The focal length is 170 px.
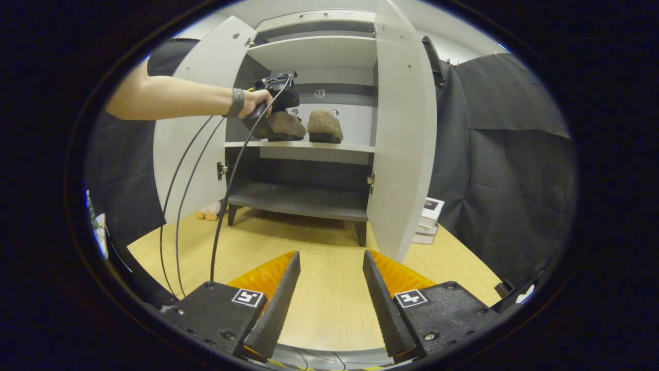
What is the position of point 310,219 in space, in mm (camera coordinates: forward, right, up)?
(600, -76, -127)

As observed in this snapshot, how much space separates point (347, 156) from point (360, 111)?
228mm

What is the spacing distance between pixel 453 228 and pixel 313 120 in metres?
1.213

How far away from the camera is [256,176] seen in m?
0.675

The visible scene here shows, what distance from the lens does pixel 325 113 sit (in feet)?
1.075

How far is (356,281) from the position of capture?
31.1cm

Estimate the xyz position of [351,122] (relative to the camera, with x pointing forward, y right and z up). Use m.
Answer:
(0.614, 0.085, 0.312)

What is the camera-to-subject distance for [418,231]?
455mm

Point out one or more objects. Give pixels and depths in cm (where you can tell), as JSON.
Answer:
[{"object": "cabinet", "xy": [309, 51]}, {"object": "wooden floor", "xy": [319, 247], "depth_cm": 43.8}]

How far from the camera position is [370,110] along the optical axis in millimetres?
588

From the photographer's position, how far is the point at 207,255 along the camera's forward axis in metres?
0.320

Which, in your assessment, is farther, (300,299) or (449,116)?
(449,116)

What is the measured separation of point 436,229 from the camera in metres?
0.436

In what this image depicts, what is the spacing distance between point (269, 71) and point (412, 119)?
0.772 meters

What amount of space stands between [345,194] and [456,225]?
0.959 metres

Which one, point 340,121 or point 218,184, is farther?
point 340,121

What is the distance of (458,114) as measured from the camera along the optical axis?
717mm

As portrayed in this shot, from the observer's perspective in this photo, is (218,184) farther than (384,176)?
Yes
